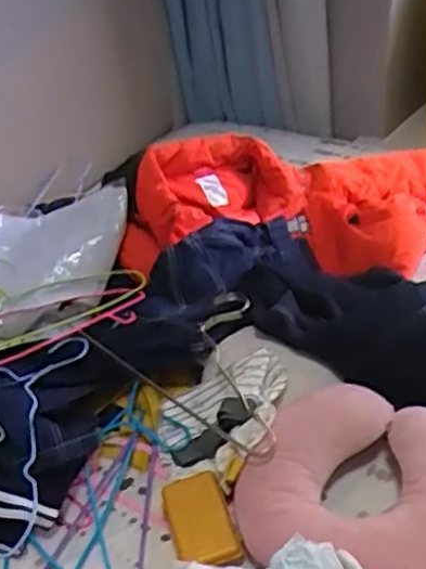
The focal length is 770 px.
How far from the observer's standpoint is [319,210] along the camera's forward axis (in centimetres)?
137.9

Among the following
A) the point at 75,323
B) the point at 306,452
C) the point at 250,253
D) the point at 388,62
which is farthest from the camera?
the point at 388,62

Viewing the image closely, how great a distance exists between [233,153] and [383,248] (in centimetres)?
29.5

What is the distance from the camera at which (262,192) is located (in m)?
1.372

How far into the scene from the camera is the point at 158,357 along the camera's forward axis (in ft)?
3.568

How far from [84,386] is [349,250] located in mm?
494

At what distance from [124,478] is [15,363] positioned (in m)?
0.216

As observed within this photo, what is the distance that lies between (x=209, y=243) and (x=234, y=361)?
23.7 cm

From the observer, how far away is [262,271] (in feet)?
4.054

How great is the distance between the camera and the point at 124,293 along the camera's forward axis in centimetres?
114.4

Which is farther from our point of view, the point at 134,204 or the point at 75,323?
the point at 134,204

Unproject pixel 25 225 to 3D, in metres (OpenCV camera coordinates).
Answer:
(-0.329, -0.103, 1.343)

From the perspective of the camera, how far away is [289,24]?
192.2cm

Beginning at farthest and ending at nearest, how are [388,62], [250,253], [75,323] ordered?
1. [388,62]
2. [250,253]
3. [75,323]

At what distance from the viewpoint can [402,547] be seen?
2.628 ft

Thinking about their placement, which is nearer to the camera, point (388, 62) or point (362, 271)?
point (362, 271)

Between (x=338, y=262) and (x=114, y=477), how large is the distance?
509 millimetres

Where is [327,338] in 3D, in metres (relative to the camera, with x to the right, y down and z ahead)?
(0.150, 0.072, 1.014)

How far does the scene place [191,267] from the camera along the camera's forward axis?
1.159m

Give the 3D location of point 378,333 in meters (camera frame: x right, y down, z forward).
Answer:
(0.214, 0.064, 1.008)

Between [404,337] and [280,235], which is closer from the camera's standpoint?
[404,337]

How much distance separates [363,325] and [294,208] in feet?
1.335

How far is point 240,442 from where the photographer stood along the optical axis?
0.925 m
